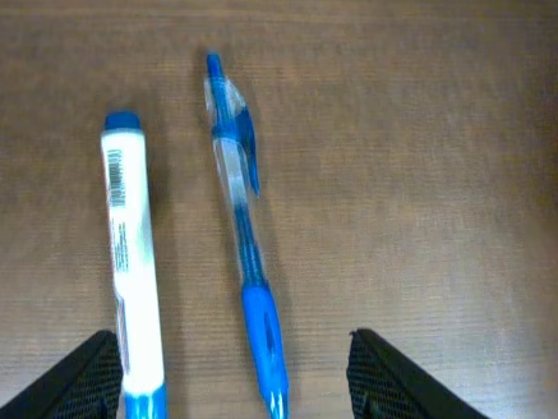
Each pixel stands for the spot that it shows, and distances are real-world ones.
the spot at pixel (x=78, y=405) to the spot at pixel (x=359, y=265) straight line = 4.6 inches
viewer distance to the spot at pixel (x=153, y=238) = 6.3 inches
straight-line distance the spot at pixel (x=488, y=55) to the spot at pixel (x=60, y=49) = 6.7 inches
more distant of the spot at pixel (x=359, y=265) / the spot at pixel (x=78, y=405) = The spot at pixel (x=359, y=265)
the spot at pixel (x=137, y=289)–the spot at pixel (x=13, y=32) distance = 4.6 inches
